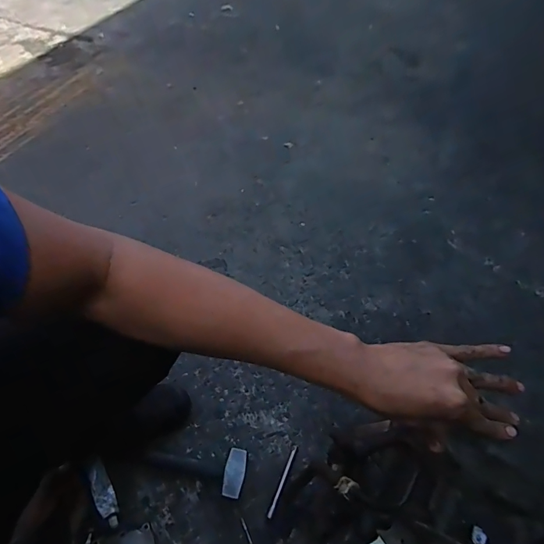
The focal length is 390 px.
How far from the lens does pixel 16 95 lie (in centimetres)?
151.1

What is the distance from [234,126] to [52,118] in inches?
25.24

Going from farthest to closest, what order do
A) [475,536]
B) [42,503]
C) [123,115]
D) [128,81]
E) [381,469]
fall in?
[128,81], [123,115], [42,503], [381,469], [475,536]

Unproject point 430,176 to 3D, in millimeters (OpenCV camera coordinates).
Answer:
(503, -289, 1410)

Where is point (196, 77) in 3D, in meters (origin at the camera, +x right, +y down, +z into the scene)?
(-0.319, -0.761, 1.735)

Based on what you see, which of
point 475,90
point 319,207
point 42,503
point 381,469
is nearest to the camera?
point 381,469

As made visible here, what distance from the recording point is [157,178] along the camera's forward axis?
1.27m

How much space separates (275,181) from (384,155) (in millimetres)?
413

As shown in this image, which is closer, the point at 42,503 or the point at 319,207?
the point at 42,503

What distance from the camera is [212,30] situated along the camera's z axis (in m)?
2.08

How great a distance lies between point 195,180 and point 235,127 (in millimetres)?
329

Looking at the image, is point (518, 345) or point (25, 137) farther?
point (25, 137)

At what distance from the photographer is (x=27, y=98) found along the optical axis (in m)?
1.50

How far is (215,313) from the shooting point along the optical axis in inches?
12.75

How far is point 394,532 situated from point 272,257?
80.0 cm

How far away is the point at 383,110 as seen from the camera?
1.69m

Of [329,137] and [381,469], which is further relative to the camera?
[329,137]

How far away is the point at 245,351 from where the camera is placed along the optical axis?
0.34 m

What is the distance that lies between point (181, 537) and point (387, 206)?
1059 mm

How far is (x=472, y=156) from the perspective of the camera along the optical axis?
4.934 feet

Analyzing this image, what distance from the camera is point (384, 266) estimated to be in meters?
1.12

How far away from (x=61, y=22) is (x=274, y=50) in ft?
3.30

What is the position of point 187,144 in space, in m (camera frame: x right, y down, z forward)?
(-0.292, -0.410, 1.390)
